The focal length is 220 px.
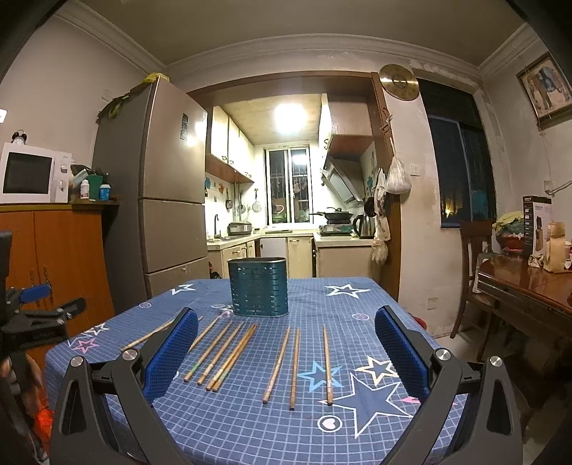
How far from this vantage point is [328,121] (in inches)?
66.77

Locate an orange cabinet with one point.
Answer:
(68, 257)

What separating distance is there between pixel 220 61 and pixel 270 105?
912 mm

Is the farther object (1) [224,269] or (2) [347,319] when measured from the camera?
(1) [224,269]

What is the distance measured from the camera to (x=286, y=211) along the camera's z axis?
372.4 centimetres

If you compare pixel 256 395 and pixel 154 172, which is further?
pixel 154 172

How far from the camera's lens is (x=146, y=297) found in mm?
883

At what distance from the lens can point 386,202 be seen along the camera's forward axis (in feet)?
4.67

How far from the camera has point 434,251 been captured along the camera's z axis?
1.34 meters

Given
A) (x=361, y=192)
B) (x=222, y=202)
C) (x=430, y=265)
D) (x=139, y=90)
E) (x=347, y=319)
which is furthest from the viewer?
(x=222, y=202)

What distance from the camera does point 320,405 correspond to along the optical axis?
22.0 cm

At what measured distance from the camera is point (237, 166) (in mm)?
2663

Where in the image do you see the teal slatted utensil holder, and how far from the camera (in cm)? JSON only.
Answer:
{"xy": [258, 286], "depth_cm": 51.9}

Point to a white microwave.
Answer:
[32,173]

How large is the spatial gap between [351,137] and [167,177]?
4.789 ft

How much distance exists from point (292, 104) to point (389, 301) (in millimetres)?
2416

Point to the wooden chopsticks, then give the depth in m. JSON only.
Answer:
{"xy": [233, 356], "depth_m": 0.340}

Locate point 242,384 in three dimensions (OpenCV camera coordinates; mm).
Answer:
(-61, 204, 268)

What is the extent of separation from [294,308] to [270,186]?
3344mm

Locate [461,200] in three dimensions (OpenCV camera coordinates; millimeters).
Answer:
(1438, -354, 1354)

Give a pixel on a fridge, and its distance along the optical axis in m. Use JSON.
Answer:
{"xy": [168, 186], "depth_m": 1.004}

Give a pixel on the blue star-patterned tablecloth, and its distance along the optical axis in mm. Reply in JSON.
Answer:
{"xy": [250, 429], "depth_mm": 180}

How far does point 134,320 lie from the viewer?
18.11 inches
